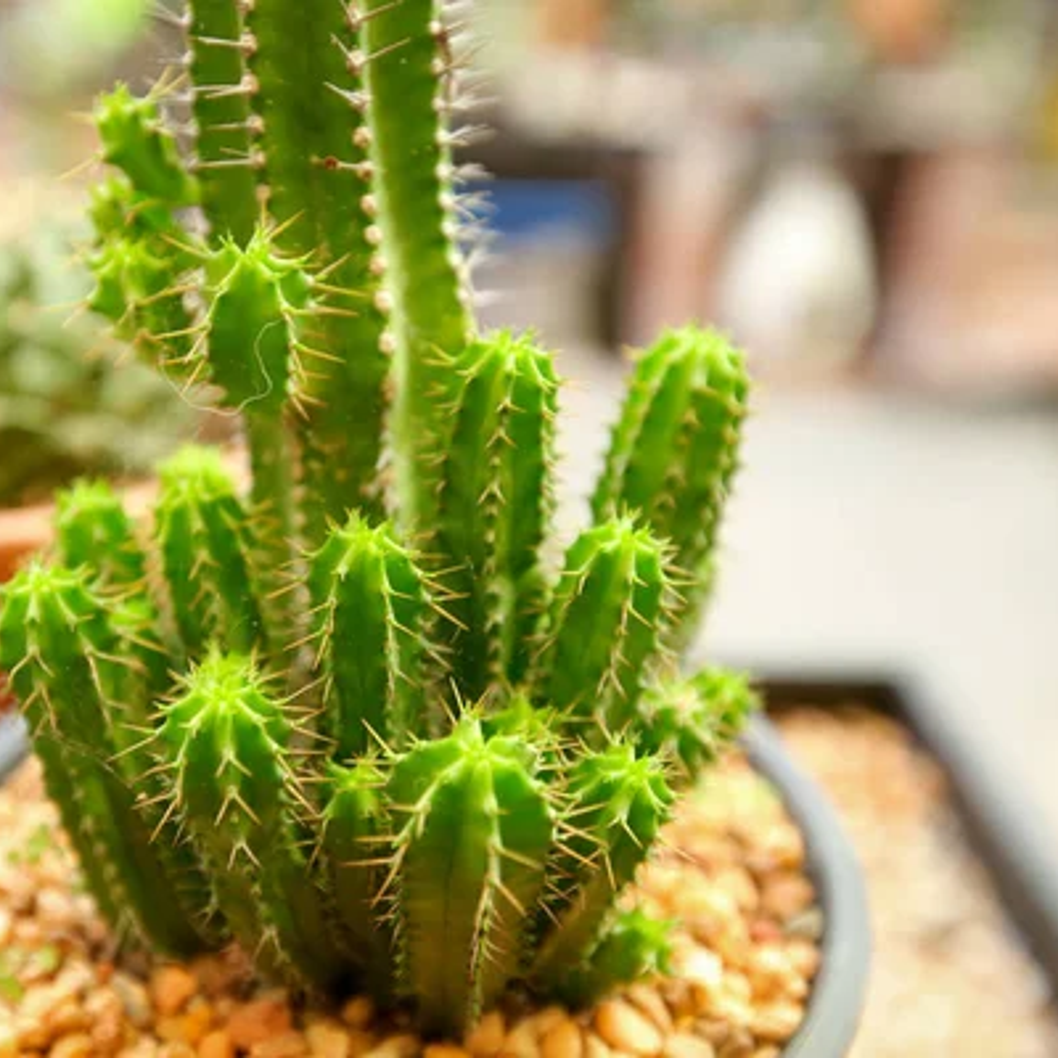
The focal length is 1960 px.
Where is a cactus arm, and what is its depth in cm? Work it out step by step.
Pixel: (83, 749)
Edge pixels: (22, 569), (160, 950)
Size in pixels = sqrt((160 - 22)**2 + (950 - 569)**2) = 405 px
Physical size ~ 5.0 cm
Depth = focal length * physical size / size in pixels = 1960 * 5.0 / 405 = 24.2 cm
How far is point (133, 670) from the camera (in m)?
0.248
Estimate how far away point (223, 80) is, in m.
0.239
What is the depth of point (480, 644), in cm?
25.4
